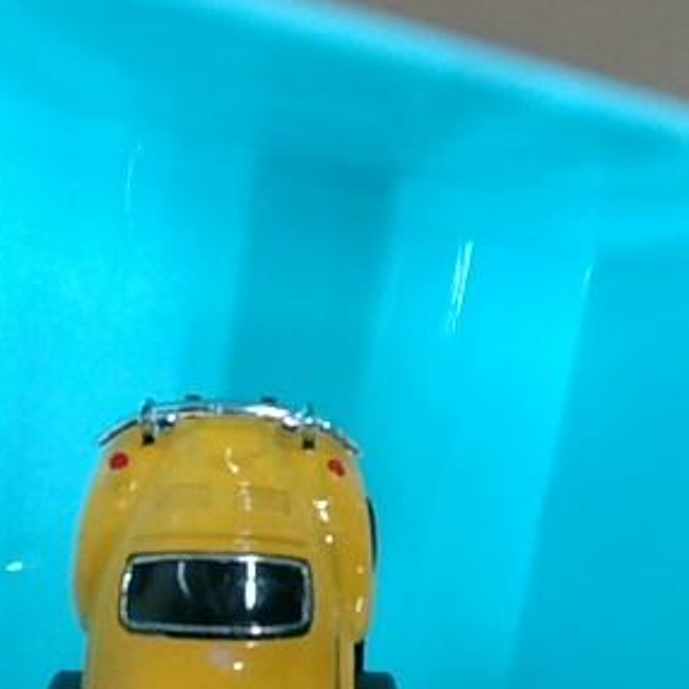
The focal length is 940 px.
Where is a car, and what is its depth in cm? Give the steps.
Pixel: (227, 523)
Edges: (85, 668), (360, 668)
Apparent size = 360 − 85 = 275 px
Real size ≈ 3.9 cm
Distance = focal length × real size ÷ apparent size = 940 × 3.9 ÷ 275 = 13.3 cm
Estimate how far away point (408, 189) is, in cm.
24.7
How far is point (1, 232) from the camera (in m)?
0.216
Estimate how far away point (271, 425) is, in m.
0.150
